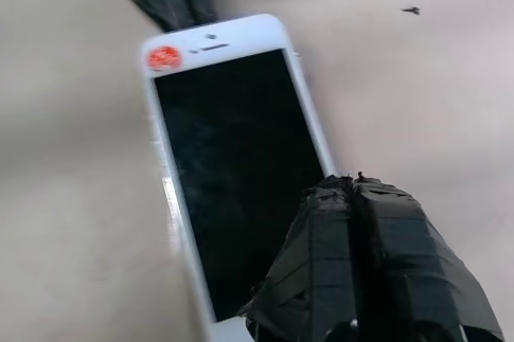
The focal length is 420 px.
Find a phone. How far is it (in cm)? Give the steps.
Position in the image: (243, 145)
Opposite edges: (174, 208), (334, 166)
Apparent size = √((334 - 174)² + (208 - 166)²) = 165 px
Actual size ≈ 6.1 cm
Depth = focal length · actual size / apparent size = 420 · 6.1 / 165 = 15.5 cm
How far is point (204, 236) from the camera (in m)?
0.145
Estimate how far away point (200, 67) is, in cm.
15.9
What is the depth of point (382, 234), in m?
0.067
